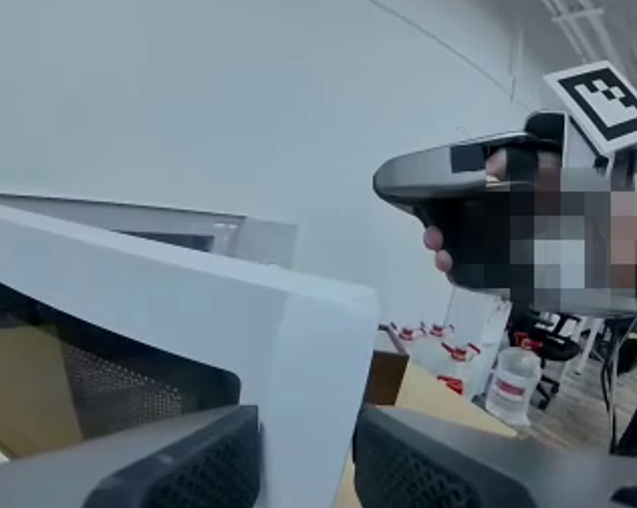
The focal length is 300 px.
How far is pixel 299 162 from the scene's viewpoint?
1.351 m

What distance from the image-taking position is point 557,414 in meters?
1.853

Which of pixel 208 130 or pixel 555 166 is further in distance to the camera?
pixel 208 130

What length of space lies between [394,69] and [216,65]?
3.061ft

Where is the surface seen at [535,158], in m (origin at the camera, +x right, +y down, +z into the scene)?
(0.137, -0.060, 0.166)

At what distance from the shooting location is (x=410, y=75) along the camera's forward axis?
5.031 ft

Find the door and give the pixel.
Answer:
(148, 335)

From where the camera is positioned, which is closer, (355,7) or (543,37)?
(355,7)

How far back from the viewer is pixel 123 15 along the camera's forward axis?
0.883 m

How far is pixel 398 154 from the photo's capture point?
1.594 metres

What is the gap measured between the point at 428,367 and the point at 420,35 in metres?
1.881

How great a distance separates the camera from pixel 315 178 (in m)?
1.403

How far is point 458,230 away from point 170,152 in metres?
1.182

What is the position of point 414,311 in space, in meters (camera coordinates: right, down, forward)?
(0.612, 0.366, 1.887)

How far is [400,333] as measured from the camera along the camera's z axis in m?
1.674

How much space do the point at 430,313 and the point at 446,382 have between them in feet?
2.673

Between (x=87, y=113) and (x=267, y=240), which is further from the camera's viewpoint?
(x=87, y=113)

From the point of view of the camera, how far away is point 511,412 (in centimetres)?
170.6
